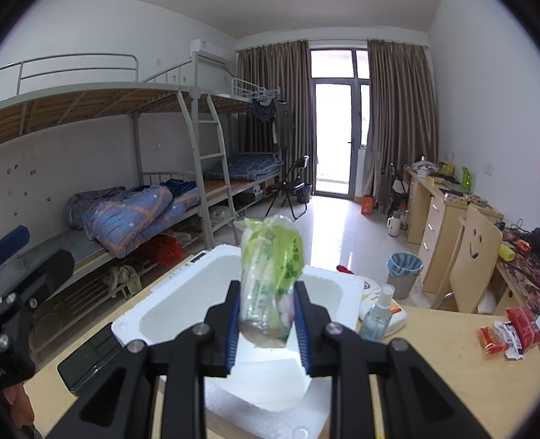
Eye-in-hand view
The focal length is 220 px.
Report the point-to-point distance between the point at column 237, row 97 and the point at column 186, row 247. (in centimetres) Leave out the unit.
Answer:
171
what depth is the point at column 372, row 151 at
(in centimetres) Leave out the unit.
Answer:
298
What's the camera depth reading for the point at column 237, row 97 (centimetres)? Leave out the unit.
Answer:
219
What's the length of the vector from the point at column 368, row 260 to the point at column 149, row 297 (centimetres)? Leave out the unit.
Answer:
197
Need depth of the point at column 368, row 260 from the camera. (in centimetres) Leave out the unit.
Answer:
184
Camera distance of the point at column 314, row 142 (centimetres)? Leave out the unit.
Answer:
338
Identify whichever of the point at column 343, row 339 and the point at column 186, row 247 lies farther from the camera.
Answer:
point at column 186, row 247
